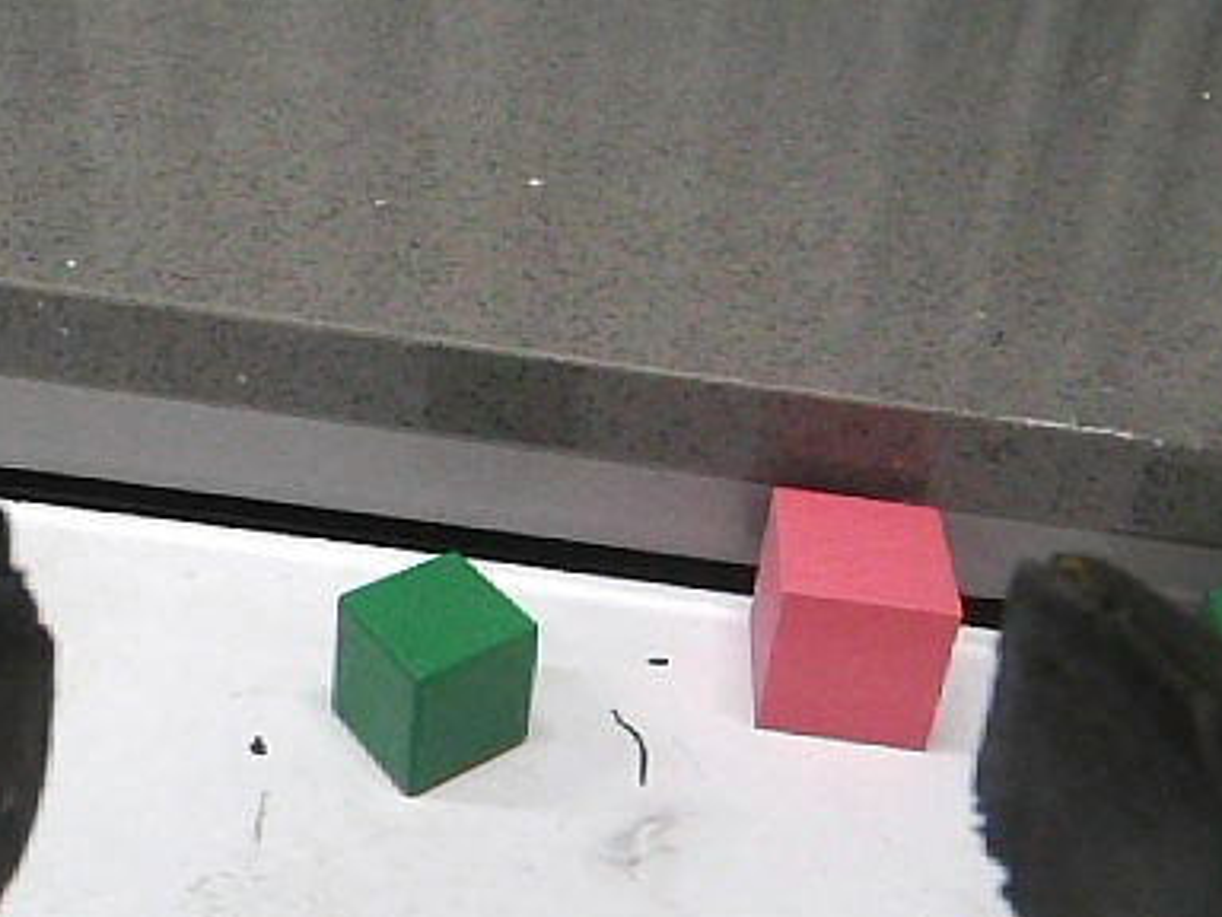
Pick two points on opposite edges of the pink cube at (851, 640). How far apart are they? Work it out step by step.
Real span ~ 8.2 cm
Endpoints: (838, 738), (872, 502)
Span in the image = sqrt((872 - 838)**2 + (738 - 502)**2) = 238 px
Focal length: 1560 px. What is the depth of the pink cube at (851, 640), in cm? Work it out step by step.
Distance from the camera = focal length * real span / span in the image = 1560 * 8.2 / 238 = 53.7 cm
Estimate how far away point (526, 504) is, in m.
0.60
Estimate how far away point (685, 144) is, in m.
0.76
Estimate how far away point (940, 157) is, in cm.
78.0
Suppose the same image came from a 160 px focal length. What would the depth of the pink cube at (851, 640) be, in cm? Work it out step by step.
Distance from the camera = focal length * real span / span in the image = 160 * 8.2 / 238 = 5.5 cm
